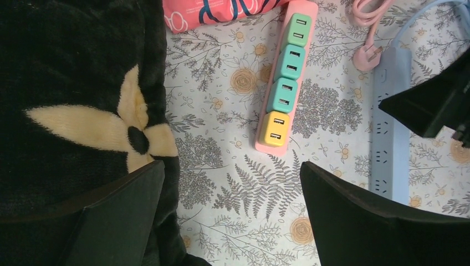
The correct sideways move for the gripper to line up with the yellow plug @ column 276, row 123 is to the right.
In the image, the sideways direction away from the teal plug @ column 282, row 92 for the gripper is left.
